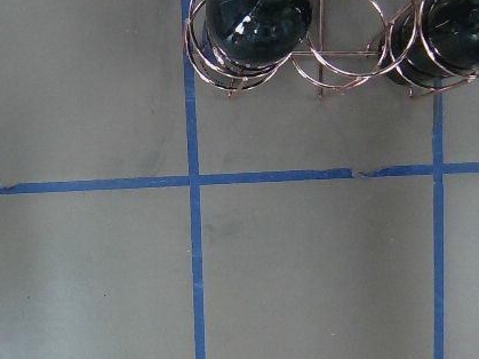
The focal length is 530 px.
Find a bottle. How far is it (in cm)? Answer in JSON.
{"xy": [239, 18], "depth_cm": 32.9}
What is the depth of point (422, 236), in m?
0.52
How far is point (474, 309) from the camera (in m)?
0.52
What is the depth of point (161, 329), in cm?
52.5
